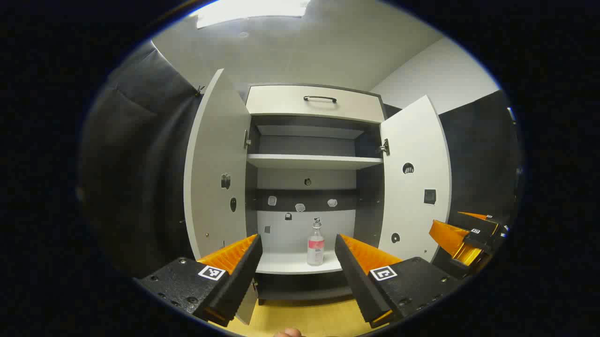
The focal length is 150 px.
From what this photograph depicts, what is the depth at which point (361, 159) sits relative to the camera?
0.47 metres

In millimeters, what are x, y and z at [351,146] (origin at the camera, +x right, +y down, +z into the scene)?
(258, -138, 709)

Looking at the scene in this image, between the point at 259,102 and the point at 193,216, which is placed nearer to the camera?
the point at 193,216

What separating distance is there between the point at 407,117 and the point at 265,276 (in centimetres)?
90.2

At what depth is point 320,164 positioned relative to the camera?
0.54m

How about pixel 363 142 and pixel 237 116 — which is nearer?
pixel 237 116

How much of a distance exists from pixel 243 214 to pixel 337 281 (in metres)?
0.53

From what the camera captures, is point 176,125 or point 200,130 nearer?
point 200,130

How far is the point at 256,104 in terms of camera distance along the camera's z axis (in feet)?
1.46

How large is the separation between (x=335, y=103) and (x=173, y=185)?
768mm

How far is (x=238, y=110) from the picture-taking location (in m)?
0.33

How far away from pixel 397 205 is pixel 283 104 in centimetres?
51.4

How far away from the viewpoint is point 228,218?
0.922 feet

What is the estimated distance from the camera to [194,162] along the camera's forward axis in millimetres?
163

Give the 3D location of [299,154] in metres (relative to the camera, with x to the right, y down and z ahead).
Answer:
(-0.002, -0.089, 0.697)

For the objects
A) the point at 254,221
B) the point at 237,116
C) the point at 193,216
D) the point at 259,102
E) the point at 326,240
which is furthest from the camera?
the point at 326,240

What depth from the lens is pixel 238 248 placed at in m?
0.11

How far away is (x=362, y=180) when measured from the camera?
0.64 meters

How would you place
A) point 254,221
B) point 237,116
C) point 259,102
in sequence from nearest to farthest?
1. point 237,116
2. point 259,102
3. point 254,221

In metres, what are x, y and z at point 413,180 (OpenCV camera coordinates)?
(0.306, 0.030, 0.320)

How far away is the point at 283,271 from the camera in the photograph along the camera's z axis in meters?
0.39

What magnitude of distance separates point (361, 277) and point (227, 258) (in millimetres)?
96

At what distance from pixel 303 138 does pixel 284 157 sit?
29.1cm
